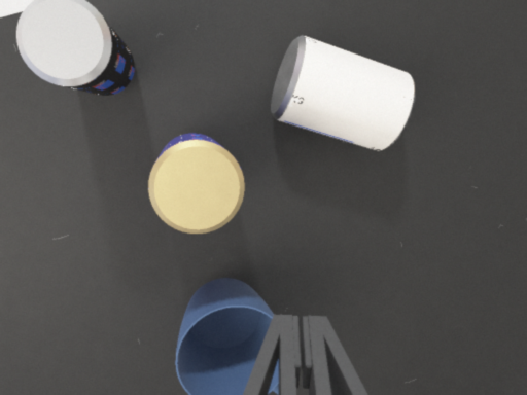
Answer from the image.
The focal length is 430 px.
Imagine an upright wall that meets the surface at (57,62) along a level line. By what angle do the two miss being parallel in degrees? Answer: 90
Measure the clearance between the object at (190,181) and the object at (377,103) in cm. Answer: 5.3
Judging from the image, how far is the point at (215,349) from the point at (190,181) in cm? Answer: 22.7
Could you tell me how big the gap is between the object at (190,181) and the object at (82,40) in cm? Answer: 6.0
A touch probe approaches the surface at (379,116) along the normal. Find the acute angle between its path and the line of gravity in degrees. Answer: 18
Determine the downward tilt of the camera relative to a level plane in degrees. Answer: 75
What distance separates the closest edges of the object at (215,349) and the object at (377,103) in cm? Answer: 15.7
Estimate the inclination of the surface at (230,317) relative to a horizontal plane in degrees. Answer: 0
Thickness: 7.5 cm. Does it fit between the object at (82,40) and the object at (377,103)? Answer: Yes
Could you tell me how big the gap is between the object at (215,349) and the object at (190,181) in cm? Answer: 7.4
